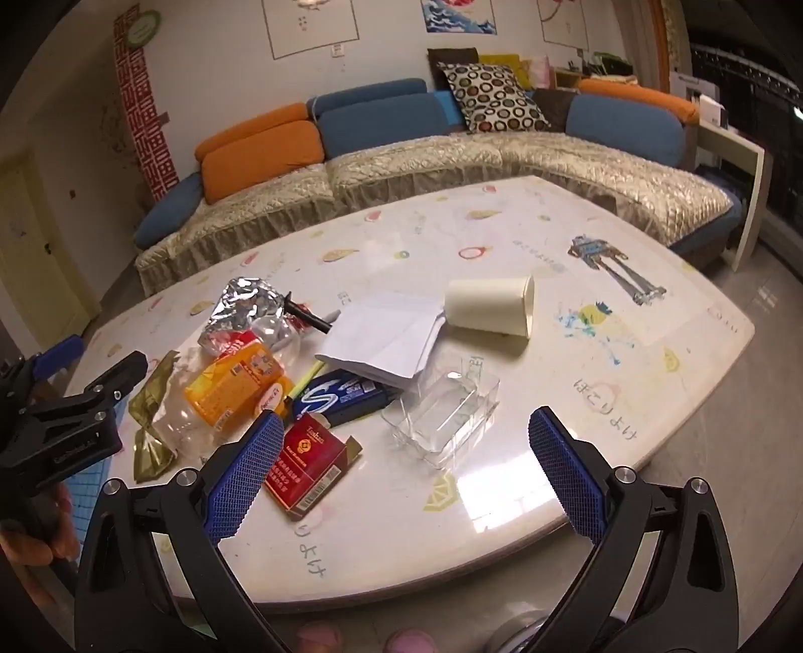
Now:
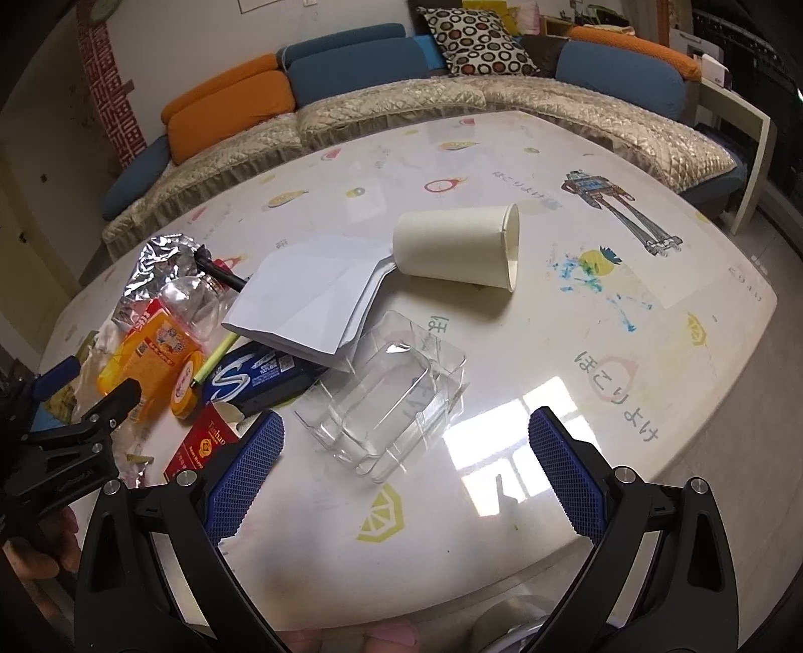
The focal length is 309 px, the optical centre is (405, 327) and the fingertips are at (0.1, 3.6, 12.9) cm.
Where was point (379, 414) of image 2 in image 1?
[438, 423]
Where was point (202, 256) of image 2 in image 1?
[289, 300]
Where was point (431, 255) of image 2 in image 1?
[471, 312]
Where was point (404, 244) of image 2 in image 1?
[452, 304]
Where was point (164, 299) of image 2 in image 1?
[256, 331]
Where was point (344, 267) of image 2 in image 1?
[412, 318]
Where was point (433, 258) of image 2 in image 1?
[473, 315]
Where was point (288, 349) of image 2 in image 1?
[372, 376]
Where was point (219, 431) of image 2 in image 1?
[318, 433]
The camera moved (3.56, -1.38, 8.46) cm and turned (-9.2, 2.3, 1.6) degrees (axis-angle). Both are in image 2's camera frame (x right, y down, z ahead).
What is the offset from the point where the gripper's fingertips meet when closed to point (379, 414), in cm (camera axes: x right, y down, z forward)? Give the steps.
In image 1: (438, 423)
Lens distortion: too large to triangulate
Depth by eye ≈ 18.7 cm
Right of the camera = (x − centre x) × depth ÷ focal length = (379 − 405) × 18.7 ÷ 309 = -1.6 cm
Down from the camera = (y − centre y) × depth ÷ focal length = (414 − 327) × 18.7 ÷ 309 = 5.3 cm
Offset = (right, down, depth) − fingertips = (-1.6, 5.3, 18.7) − (0.1, 3.6, 12.9) = (-1.7, 1.7, 5.8) cm
Between the fingers? no
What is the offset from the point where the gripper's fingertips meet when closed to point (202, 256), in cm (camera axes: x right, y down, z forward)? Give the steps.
In image 1: (289, 300)
Lens distortion: too large to triangulate
Depth by eye ≈ 21.7 cm
Right of the camera ≈ -17.3 cm
Down from the camera ≈ -6.0 cm
Offset = (right, down, depth) − fingertips = (-17.3, -6.0, 21.7) − (0.1, 3.6, 12.9) = (-17.4, -9.6, 8.8) cm
Between the fingers? no
